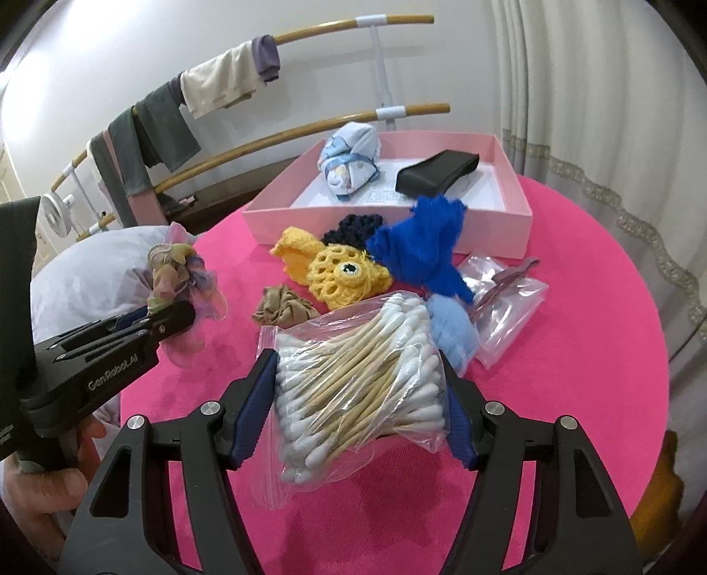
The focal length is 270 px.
(1) Range to the spot at pixel (413,475)? Give it in centimetres.
Solution: 12.0
(2) depth of the spot at pixel (465,501)
Give it in centimetres.
Solution: 10.2
(3) quick check: the spot at pixel (489,177) or the spot at pixel (265,396) closer to cam?
Solution: spot at pixel (265,396)
(4) Is it the spot at pixel (137,279) or the spot at pixel (269,354) that's closer to the camera?
Solution: spot at pixel (269,354)
